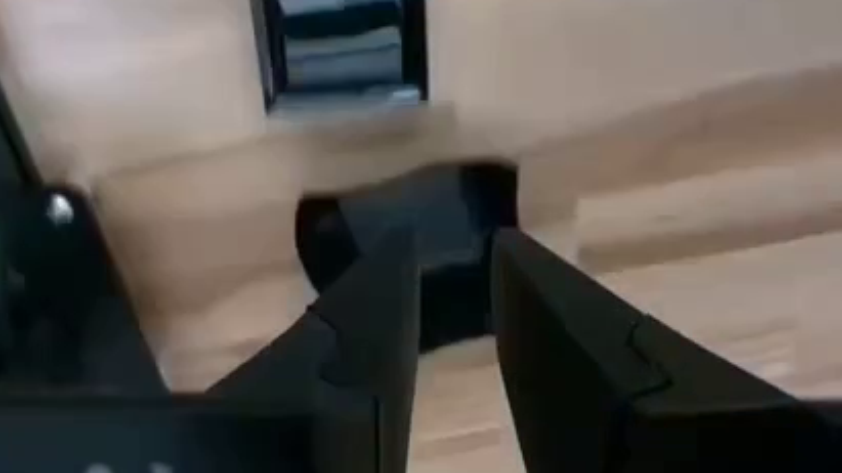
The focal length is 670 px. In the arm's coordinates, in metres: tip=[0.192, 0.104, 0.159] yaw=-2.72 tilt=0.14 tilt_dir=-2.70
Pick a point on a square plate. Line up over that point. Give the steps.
Square plate: pixel (343, 23)
Going straight down, the gripper lands at: (375, 59)
Gap right in the picture: about -0.012 m
Gap up in the picture: about 0.014 m
Picture right, in the arm's axes = (cos(yaw), sin(yaw)) = (cos(-2.72), sin(-2.72)) = (-0.912, -0.409)
Picture up, in the arm's axes = (-sin(yaw), cos(yaw)) = (0.409, -0.912)
Move = gap right * picture right + gap up * picture up = -0.012 * (-0.912, -0.409) + 0.014 * (0.409, -0.912) = (0.017, -0.008) m
New position = tip + move = (0.192, 0.104) + (0.017, -0.008) = (0.209, 0.096) m
Distance to move = sqrt(0.017^2 + (-0.008)^2) = 0.019 m
Lined up before the move (within 0.02 m)? 0.019 < 0.02, so yes
